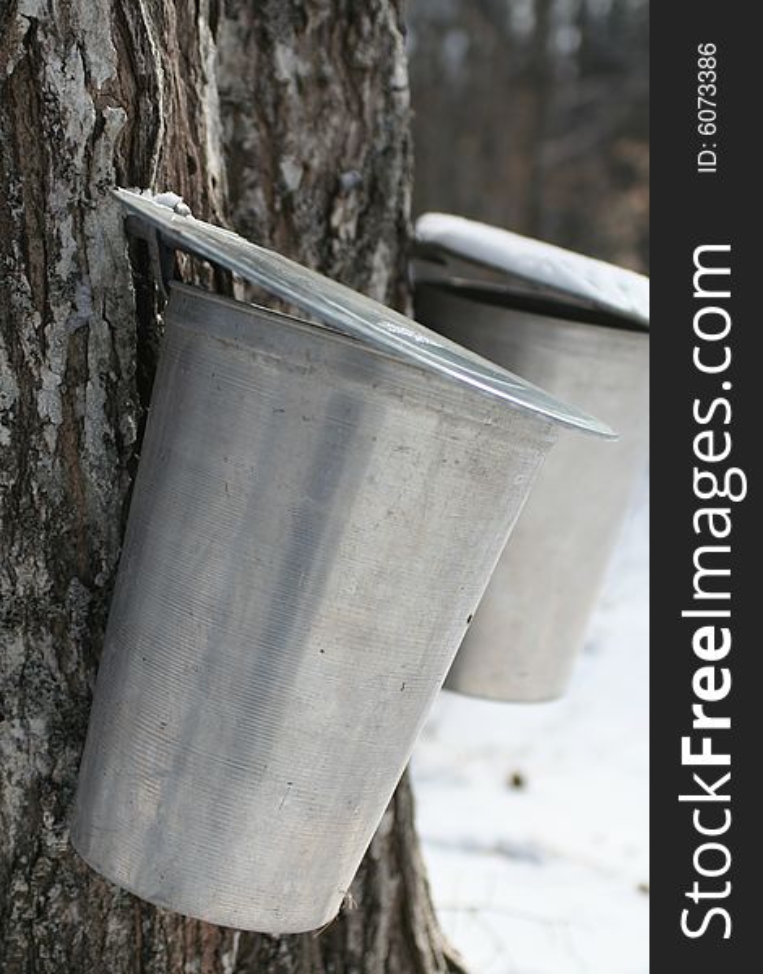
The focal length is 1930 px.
The physical length of the metal bucket rim at column 335, row 336 comes to roughly 229 millimetres.
Physically, the bucket lid at column 344, row 305 is about 302 millimetres in length.
In camera coordinates, the bucket lid at column 344, row 305 has a depth of 1045 millimetres.
The z-distance from the camera to the metal bucket rim at column 335, row 336 is 1061 millimetres.
